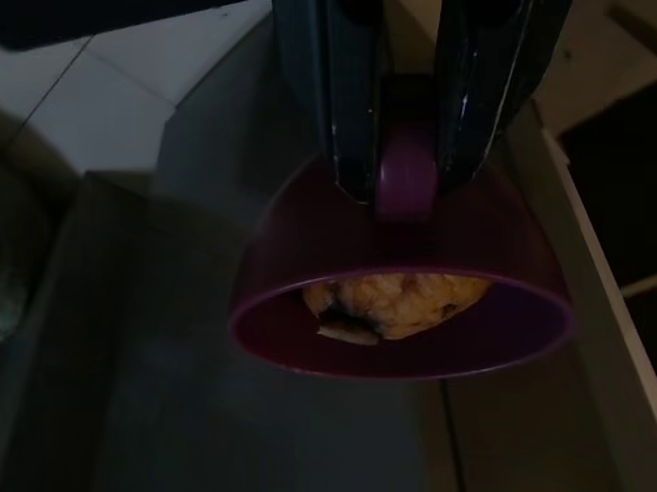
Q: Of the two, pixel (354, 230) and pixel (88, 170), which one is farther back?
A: pixel (88, 170)
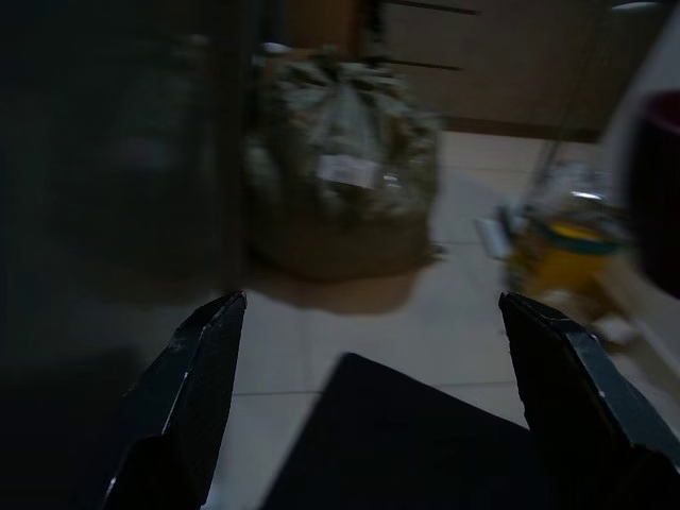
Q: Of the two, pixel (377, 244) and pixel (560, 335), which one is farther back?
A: pixel (377, 244)
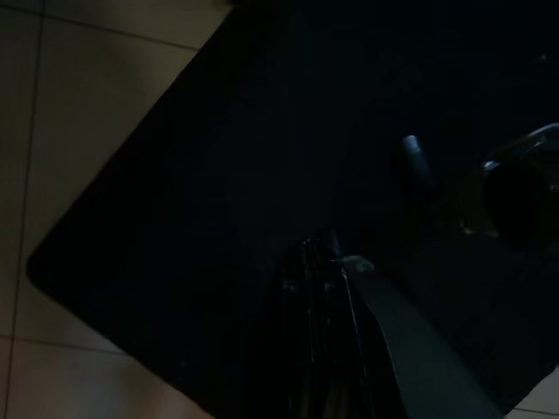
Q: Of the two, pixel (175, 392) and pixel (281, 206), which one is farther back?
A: pixel (175, 392)
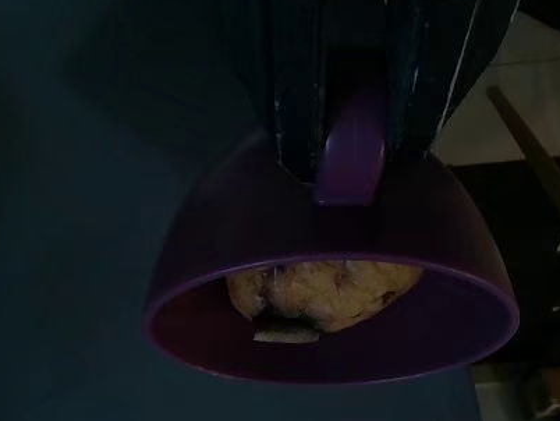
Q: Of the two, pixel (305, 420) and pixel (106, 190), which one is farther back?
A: pixel (106, 190)
